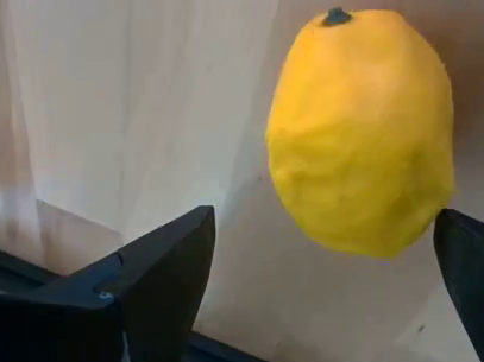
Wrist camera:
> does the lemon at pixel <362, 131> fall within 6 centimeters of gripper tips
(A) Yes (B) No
A
